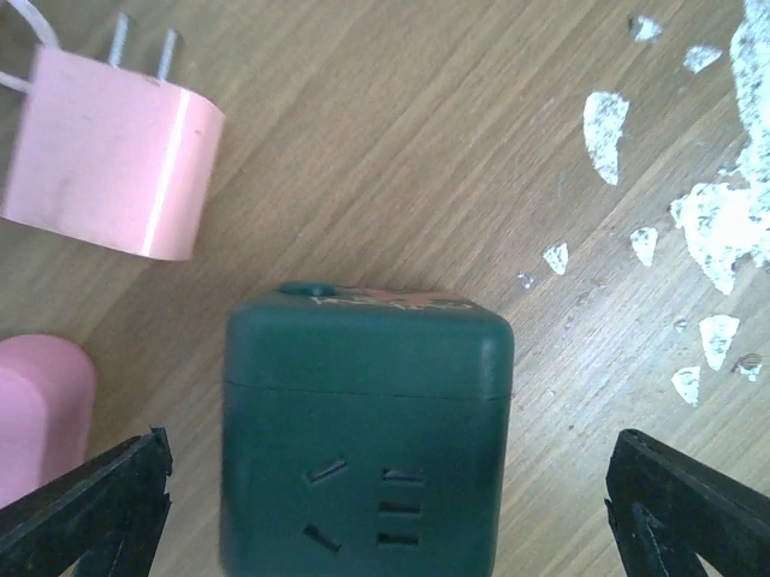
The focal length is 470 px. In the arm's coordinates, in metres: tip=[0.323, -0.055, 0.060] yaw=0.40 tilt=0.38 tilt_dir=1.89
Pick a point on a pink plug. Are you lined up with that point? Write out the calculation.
Pink plug: pixel (113, 162)
Spot straight below the gripper: (387, 462)
Error right in the image ≈ -0.063 m
Error up in the image ≈ 0.066 m
Image right, in the arm's axes = (cos(yaw), sin(yaw)) = (cos(0.40), sin(0.40)) = (0.921, 0.389)
Image up, in the arm's axes = (-sin(yaw), cos(yaw)) = (-0.389, 0.921)
Move = error right × image right + error up × image up = -0.063 × (0.921, 0.389) + 0.066 × (-0.389, 0.921) = (-0.084, 0.036) m
Target = tip + move = (0.323, -0.055) + (-0.084, 0.036) = (0.239, -0.019) m
Length of the move = √((-0.084)² + 0.036²) = 0.091 m
Lined up (within 0.02 m)? 0.091 ≥ 0.02, so no
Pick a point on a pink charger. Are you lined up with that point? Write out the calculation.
Pink charger: pixel (46, 373)
Spot straight below the gripper: (387, 462)
Error right in the image ≈ -0.085 m
Error up in the image ≈ 0.014 m
Image right, in the arm's axes = (cos(yaw), sin(yaw)) = (cos(0.40), sin(0.40)) = (0.921, 0.389)
Image up, in the arm's axes = (-sin(yaw), cos(yaw)) = (-0.389, 0.921)
Move = error right × image right + error up × image up = -0.085 × (0.921, 0.389) + 0.014 × (-0.389, 0.921) = (-0.084, -0.020) m
Target = tip + move = (0.323, -0.055) + (-0.084, -0.020) = (0.239, -0.075) m
Length of the move = √((-0.084)² + (-0.020)²) = 0.086 m
Lined up (within 0.02 m)? 0.086 ≥ 0.02, so no
